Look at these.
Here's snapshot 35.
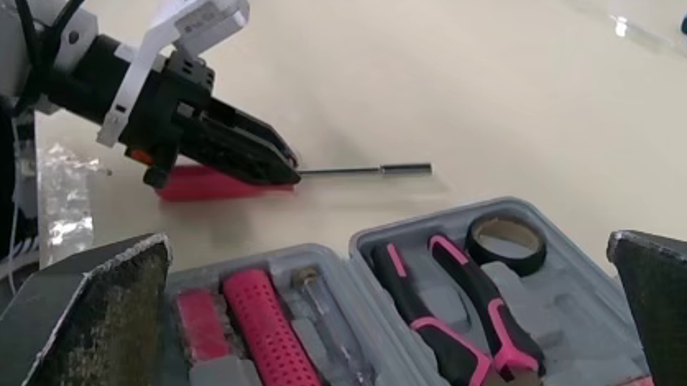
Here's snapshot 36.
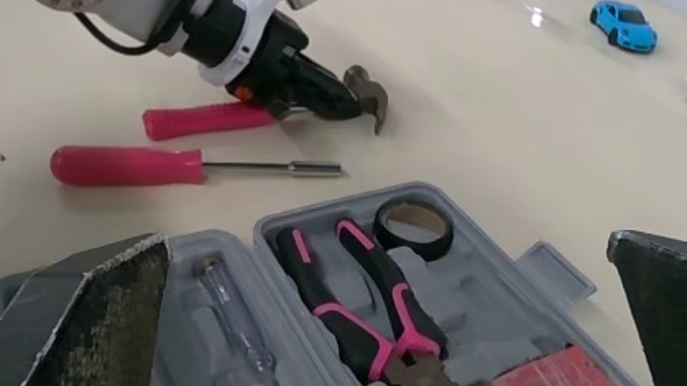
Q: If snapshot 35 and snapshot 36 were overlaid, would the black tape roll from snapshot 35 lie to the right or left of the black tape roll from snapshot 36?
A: right
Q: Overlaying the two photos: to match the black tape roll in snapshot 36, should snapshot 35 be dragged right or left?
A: left
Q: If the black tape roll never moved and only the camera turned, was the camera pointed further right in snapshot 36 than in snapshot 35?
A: yes
